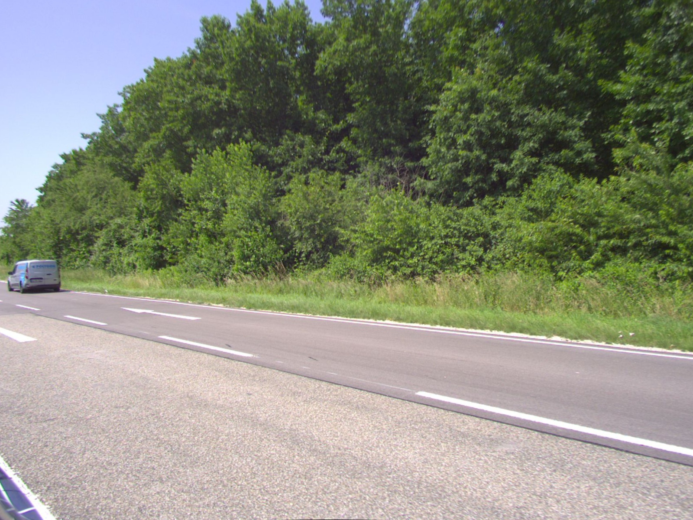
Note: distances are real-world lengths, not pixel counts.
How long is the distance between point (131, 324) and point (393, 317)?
6.66 metres

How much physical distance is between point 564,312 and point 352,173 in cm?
2662

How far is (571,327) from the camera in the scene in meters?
8.45

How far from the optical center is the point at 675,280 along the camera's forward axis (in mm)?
10865

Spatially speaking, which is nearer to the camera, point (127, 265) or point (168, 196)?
point (168, 196)

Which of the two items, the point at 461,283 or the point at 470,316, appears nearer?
the point at 470,316

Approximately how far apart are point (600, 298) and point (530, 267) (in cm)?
379

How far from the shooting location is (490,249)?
48.7 ft

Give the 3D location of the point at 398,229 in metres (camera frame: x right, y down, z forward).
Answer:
(1.86, -1.07, 15.55)

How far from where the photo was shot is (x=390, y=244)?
1614cm

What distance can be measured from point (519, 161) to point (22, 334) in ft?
65.8

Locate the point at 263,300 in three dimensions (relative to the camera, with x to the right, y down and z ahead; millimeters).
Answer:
(-2913, 1394, 15097)

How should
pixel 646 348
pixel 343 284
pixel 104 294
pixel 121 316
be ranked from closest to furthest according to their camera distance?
1. pixel 646 348
2. pixel 121 316
3. pixel 343 284
4. pixel 104 294

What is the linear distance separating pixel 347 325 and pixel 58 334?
21.1ft

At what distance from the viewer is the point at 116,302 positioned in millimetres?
18022

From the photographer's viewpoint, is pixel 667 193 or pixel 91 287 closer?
pixel 667 193

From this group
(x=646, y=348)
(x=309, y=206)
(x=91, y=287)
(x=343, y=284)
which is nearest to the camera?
(x=646, y=348)

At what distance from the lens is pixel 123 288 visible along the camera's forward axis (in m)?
26.8

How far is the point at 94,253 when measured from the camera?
36.3 metres

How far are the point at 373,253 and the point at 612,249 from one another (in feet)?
25.5

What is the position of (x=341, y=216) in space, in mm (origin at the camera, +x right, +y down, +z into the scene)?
(-277, -2186, 22423)

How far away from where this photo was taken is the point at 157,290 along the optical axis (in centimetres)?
2323

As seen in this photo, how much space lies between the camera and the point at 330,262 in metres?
20.4
